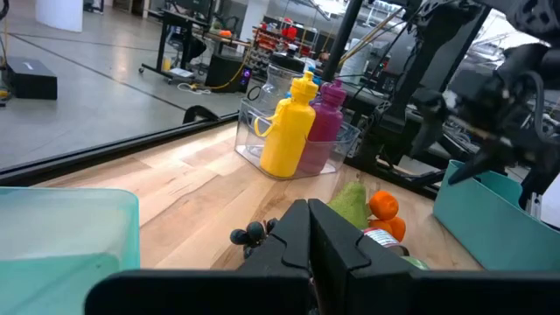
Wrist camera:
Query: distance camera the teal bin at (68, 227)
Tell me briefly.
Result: Roughly 9.7 in from the viewpoint.
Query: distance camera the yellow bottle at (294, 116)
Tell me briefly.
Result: Roughly 19.3 in from the viewpoint.
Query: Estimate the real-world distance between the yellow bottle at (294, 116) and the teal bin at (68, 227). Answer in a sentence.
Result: That's roughly 13.7 in.
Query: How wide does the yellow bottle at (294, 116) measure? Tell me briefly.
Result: 2.7 in or so.
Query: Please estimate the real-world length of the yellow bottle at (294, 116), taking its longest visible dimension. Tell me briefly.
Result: Around 7.7 in long.
